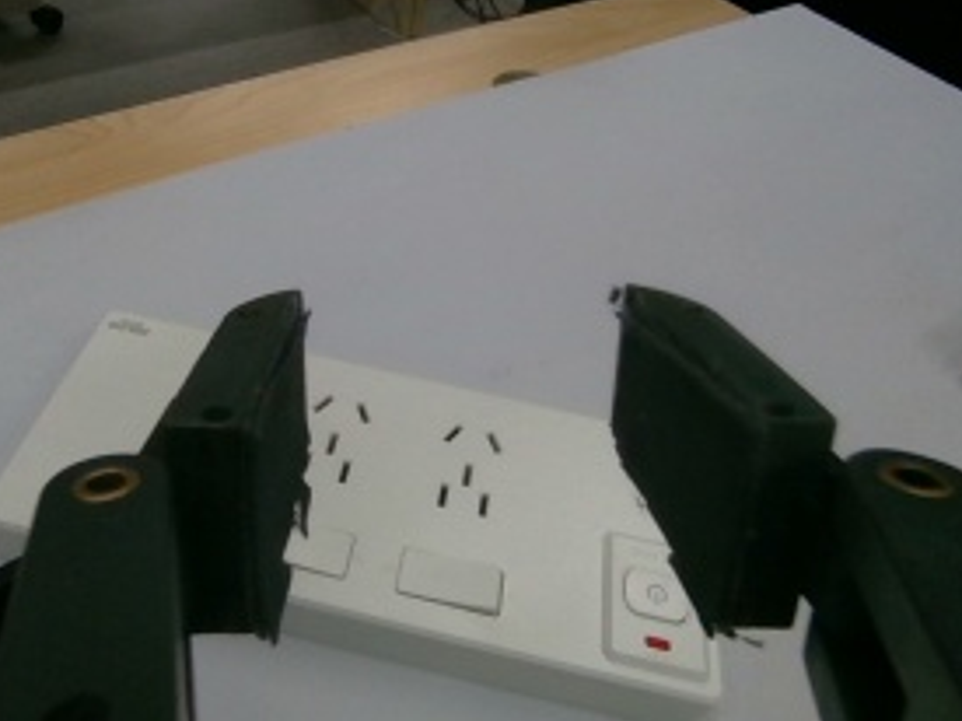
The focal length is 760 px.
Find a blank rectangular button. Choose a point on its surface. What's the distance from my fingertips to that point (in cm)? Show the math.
Where the fingertips would meet: pixel (450, 355), depth: about 11.4 cm
Blank rectangular button: pixel (460, 582), depth: about 21.4 cm
Forward = object depth - fingertip depth = 21.4 - 11.4 = 10.0 cm
Right of the fingertips: about 1.1 cm
Down from the fingertips: about 7.1 cm
Total distance = sqrt(forward^2 + right^2 + down^2) = sqrt(10.0^2 + 1.1^2 + 7.1^2) = 12.3 cm
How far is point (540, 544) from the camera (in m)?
0.226
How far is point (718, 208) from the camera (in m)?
0.388
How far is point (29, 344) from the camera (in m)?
0.291
